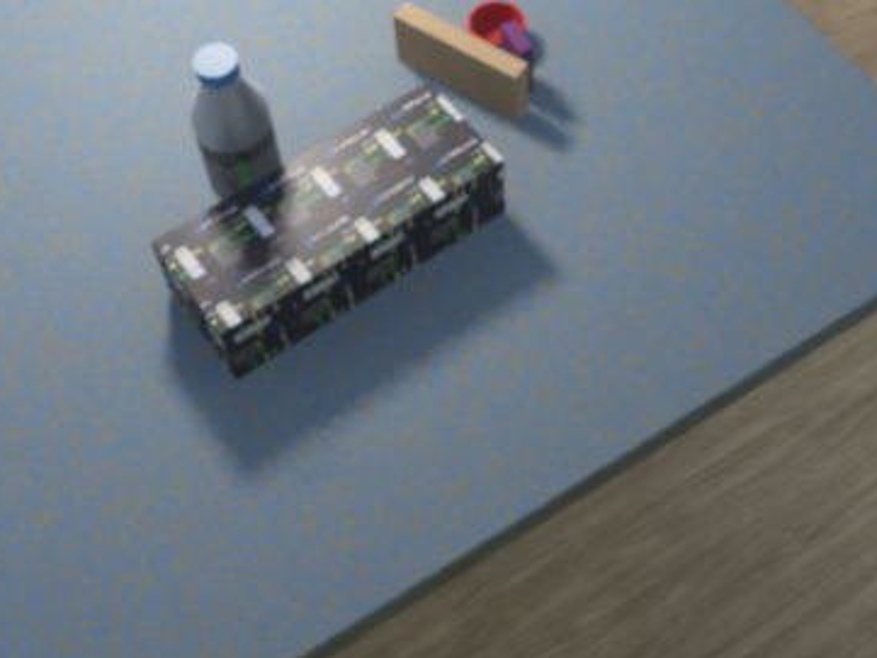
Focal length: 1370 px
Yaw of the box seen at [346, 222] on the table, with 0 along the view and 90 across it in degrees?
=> 59 degrees.
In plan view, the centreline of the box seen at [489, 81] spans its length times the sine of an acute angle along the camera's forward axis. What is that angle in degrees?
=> 36 degrees.
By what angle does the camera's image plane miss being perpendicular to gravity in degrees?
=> 30 degrees.
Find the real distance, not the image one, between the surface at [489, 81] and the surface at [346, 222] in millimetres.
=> 191 mm.
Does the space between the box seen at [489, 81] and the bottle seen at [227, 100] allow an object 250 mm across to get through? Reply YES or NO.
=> NO.
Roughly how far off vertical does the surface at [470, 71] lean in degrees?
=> 1 degree.
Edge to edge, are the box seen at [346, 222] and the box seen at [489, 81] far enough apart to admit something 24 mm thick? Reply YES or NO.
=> YES.
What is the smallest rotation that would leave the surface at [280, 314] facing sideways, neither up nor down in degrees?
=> 1 degree.
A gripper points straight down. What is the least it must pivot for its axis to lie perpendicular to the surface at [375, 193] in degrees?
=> 0 degrees.
